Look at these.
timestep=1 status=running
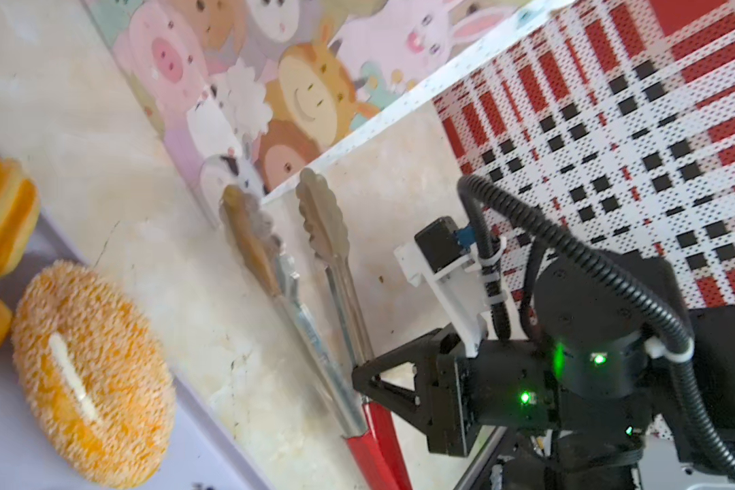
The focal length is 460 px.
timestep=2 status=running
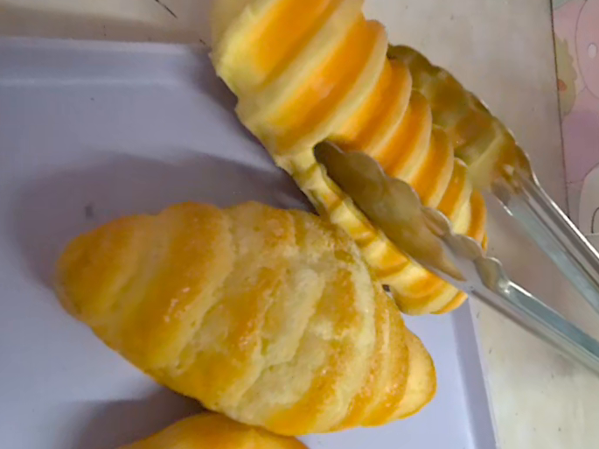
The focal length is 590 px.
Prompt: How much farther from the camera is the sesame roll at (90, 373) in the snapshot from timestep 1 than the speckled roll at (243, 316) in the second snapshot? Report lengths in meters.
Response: 0.050 m

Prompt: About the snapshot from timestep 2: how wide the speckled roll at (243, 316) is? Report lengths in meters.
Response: 0.062 m

